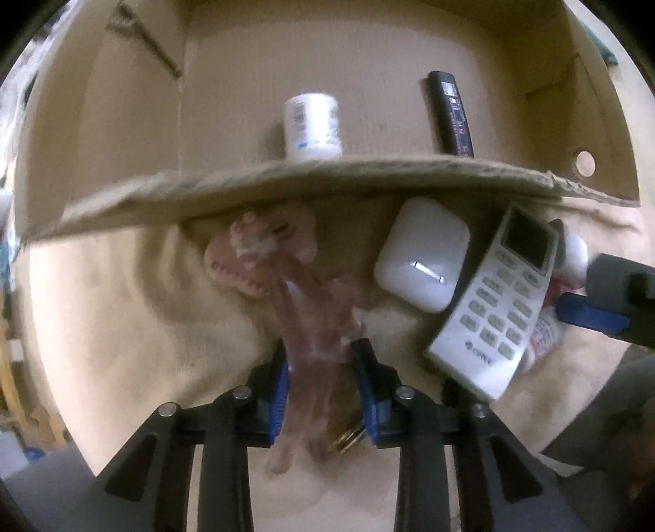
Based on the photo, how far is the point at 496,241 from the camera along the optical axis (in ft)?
0.37

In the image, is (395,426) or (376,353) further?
(376,353)

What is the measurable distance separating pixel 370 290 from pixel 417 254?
0.03 metres

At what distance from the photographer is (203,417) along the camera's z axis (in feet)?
0.21

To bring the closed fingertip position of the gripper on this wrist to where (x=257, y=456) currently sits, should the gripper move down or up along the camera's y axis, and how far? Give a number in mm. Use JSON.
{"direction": "down", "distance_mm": 59}

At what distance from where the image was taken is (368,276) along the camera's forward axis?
0.376 ft

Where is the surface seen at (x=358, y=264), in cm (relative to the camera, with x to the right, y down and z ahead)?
(1.5, -0.6, 11.4)

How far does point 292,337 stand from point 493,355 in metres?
0.09

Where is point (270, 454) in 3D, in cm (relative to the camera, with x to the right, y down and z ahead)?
(-2.8, 9.2, 10.5)

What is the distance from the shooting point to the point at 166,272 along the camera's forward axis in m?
0.11

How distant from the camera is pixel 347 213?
4.51 inches

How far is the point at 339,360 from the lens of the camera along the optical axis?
4.24 inches

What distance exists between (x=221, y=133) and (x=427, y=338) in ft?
0.50

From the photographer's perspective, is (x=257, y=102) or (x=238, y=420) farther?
(x=257, y=102)

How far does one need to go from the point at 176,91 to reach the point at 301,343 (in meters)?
0.16

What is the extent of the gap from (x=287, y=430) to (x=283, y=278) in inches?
2.95

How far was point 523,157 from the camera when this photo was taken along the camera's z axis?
0.426 ft

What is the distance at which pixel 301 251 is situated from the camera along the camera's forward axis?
10.2 centimetres

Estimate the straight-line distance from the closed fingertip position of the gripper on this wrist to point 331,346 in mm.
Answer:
24

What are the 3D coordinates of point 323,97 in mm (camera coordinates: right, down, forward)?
(-1, -79, 90)

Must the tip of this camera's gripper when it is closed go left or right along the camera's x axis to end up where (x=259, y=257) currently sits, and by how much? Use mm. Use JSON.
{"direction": "left", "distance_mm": 26}

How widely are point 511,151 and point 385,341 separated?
16.3cm

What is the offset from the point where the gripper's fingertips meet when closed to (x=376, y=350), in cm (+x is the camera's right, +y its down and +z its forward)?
(2.5, 0.0, -1.5)

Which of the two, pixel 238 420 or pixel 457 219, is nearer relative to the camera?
pixel 238 420

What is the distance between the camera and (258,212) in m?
0.10
